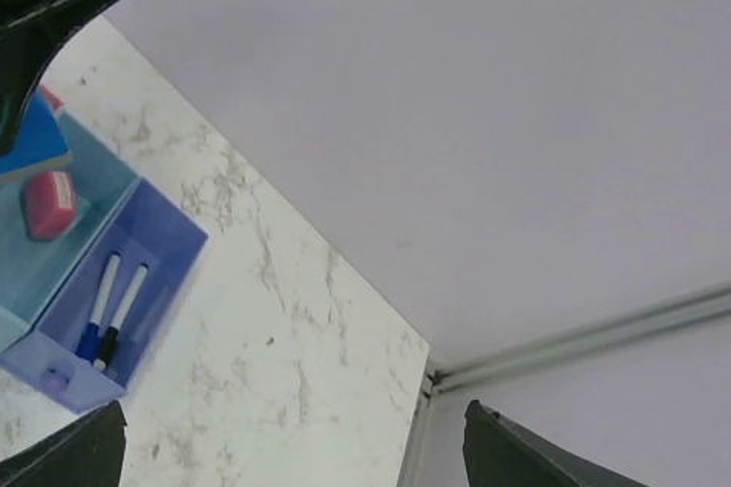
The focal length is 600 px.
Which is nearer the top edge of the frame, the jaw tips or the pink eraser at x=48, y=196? The pink eraser at x=48, y=196
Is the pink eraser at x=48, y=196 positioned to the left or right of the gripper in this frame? Left
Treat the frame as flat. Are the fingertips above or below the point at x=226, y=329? Below
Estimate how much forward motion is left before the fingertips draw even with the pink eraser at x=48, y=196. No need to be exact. 284 mm
